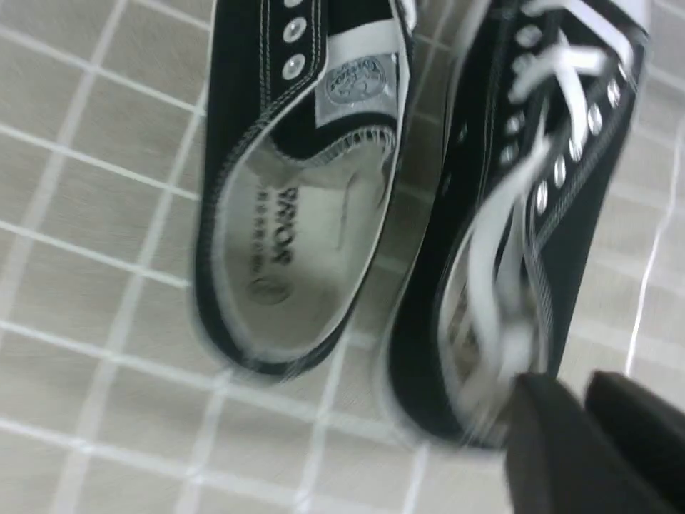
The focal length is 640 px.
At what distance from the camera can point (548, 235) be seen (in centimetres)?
25.6

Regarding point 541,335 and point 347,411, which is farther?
point 347,411

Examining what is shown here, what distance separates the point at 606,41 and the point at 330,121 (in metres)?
0.128

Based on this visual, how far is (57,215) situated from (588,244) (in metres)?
0.228

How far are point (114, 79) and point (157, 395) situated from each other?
144mm

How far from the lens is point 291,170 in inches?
9.93

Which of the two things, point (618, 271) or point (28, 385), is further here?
point (618, 271)

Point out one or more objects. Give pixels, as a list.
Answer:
- sneakers (305, 213)

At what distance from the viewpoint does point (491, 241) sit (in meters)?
0.249

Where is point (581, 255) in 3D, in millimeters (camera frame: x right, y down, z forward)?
(98, -1, 269)

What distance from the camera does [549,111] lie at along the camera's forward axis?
0.255 metres

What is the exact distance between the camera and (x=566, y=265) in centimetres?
26.2

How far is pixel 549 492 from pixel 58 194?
0.254m

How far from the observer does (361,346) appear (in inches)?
11.77

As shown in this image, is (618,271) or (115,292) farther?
(618,271)

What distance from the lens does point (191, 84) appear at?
11.83 inches

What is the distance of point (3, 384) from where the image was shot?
26.5 centimetres

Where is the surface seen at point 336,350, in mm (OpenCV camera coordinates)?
(-3, 43, 296)
